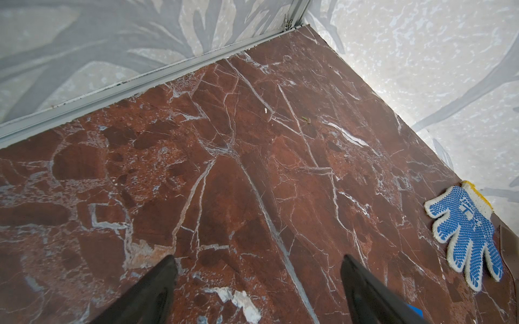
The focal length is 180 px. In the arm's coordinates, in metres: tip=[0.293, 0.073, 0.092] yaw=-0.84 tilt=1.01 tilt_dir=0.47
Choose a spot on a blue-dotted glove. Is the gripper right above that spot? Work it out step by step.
Blue-dotted glove: at (466, 233)
Going straight down, the gripper lands at: (220, 266)
Offset right in the picture ≈ 0.429 m
Offset up in the picture ≈ 0.047 m
Picture right, in the arm's axes = (cos(yaw), sin(yaw)) = (cos(-0.84), sin(-0.84)) = (0.667, -0.745)
Picture up, in the arm's axes = (-sin(yaw), cos(yaw)) = (0.745, 0.667)
Move = offset right * picture right + offset up * picture up = 0.429 * (0.667, -0.745) + 0.047 * (0.745, 0.667) = (0.321, -0.288) m
New position = tip + move = (0.293, 0.073) + (0.321, -0.288) = (0.614, -0.215) m
Distance to move = sqrt(0.321^2 + (-0.288)^2) = 0.431 m
Lined up (within 0.02 m)? 0.431 >= 0.02, so no
